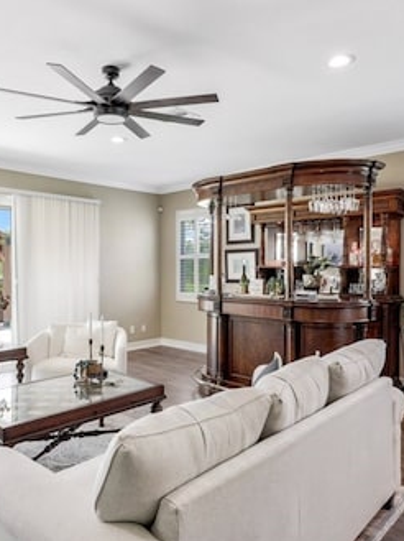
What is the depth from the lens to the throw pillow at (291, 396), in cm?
179.4
